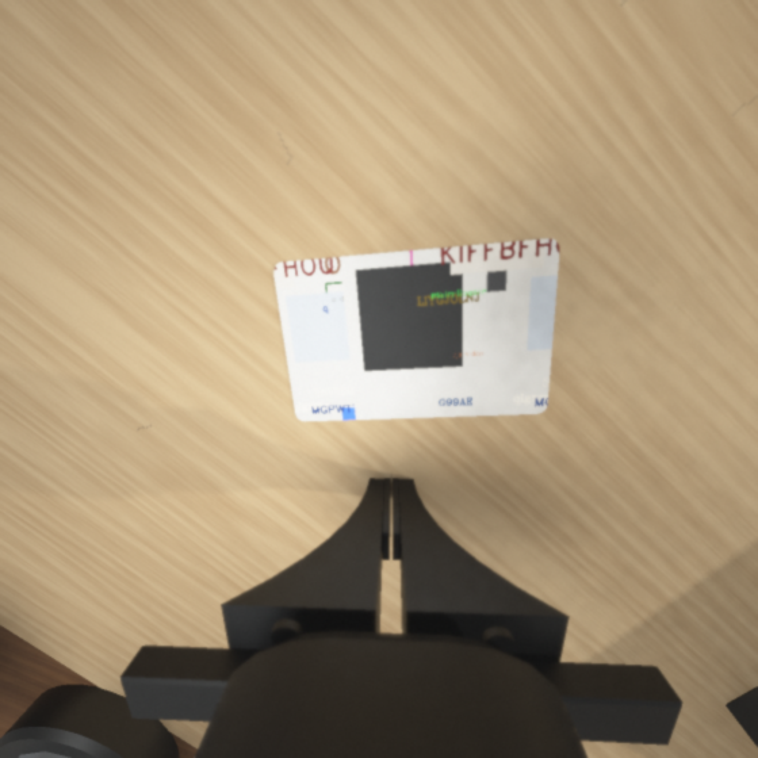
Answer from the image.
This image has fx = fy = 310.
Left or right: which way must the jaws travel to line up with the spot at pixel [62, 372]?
Left for the spot at pixel [62, 372].
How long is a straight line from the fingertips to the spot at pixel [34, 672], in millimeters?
Around 233 mm to the spot at pixel [34, 672].
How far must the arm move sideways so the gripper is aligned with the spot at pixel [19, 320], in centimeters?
13.5 cm to the left to line up with the spot at pixel [19, 320].
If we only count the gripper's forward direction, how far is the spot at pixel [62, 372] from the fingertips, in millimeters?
Looks like 6 mm.
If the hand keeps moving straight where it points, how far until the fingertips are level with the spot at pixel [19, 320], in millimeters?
Approximately 6 mm.
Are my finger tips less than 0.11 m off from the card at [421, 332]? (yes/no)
Yes
